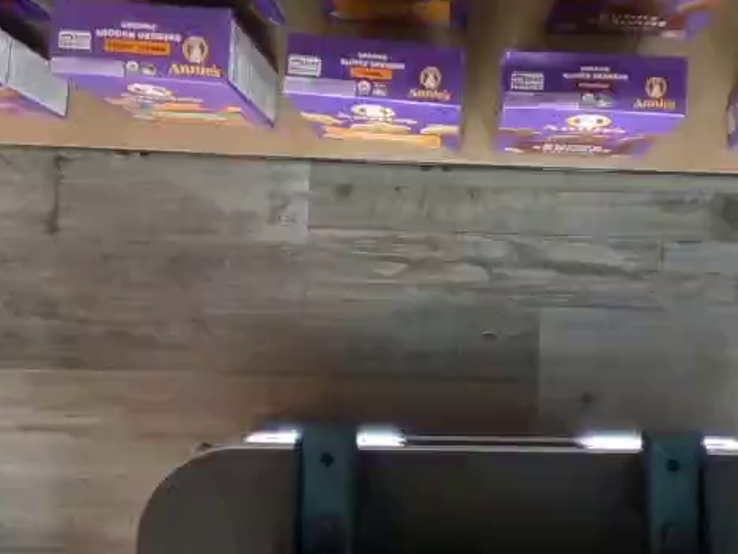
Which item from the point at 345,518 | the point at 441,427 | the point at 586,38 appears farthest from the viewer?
the point at 441,427

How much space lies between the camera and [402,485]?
2.198 ft

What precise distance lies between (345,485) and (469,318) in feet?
1.29

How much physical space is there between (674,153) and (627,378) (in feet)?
0.78

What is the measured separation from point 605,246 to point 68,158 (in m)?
0.58

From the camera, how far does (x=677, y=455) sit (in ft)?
2.06

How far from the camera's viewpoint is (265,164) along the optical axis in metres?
1.02

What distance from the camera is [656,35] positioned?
90.1cm

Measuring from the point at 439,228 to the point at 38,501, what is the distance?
1.699ft

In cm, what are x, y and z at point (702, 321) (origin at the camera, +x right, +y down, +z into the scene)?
(35.0, 4.7, 97.7)

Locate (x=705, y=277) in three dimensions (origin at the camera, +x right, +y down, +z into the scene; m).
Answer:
(0.353, 0.001, 0.978)

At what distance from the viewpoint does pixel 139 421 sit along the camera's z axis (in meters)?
1.03

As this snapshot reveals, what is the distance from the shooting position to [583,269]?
990 millimetres

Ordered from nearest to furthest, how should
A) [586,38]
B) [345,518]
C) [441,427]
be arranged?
[345,518] → [586,38] → [441,427]

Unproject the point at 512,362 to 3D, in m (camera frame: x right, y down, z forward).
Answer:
(0.152, 0.091, 0.993)

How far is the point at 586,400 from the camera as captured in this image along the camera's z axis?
3.235ft

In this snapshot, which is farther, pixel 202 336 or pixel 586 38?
pixel 202 336

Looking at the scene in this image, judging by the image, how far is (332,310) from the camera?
1014 millimetres

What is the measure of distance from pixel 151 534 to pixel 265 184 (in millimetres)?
445

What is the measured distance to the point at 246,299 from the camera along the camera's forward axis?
102.3 centimetres

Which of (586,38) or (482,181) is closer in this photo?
(586,38)

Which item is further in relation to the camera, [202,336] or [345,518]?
[202,336]

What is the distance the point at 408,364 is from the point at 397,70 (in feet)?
1.21
